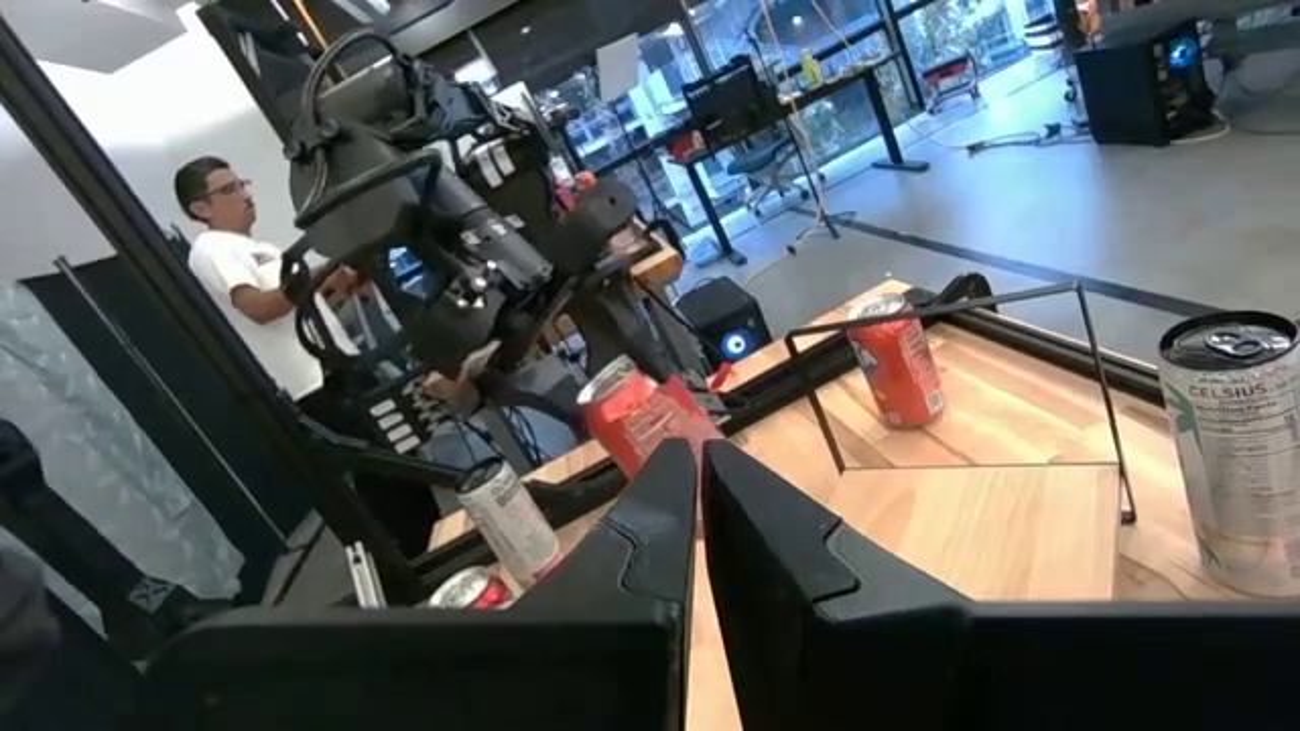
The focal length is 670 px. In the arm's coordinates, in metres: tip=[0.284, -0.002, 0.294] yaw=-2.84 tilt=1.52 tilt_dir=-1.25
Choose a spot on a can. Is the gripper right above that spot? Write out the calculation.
Can: pixel (1229, 354)
Where the gripper would land: below the image
Gap right in the image ≈ 0.212 m
Gap up in the image ≈ 0.187 m
Image right, in the arm's axes = (cos(yaw), sin(yaw)) = (cos(-2.84), sin(-2.84)) = (-0.955, -0.297)
Image up, in the arm's axes = (-sin(yaw), cos(yaw)) = (0.297, -0.955)
Move = gap right * image right + gap up * image up = 0.212 * (-0.955, -0.297) + 0.187 * (0.297, -0.955) = (-0.147, -0.242) m
New position = tip + move = (0.284, -0.002) + (-0.147, -0.242) = (0.137, -0.244) m
Distance to move = sqrt((-0.147)^2 + (-0.242)^2) = 0.283 m
Lined up (within 0.02 m)? 0.283 >= 0.02, so no
